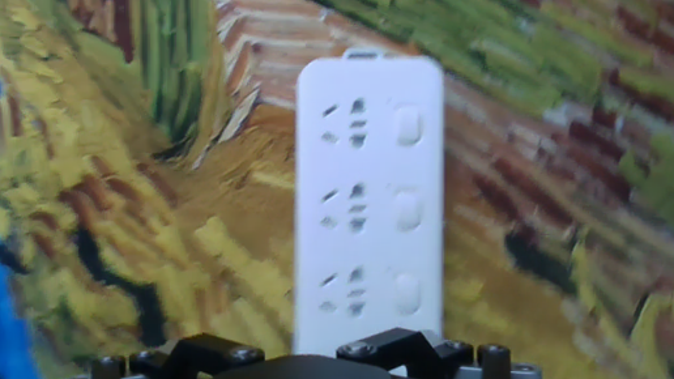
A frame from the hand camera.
<question>Of the two, pixel 409,341 and pixel 367,86, which one is farther back?</question>
<answer>Pixel 367,86</answer>
<question>At what distance from the camera does pixel 449,192 appear? Round it.</question>
<answer>Approximately 33 cm</answer>
<question>Compute the depth of pixel 528,213 in camera coordinates. Round it.</question>
<answer>Approximately 33 cm</answer>
<question>Could you check which is nearer to the camera, pixel 660,221 or pixel 338,194?</question>
<answer>Pixel 338,194</answer>
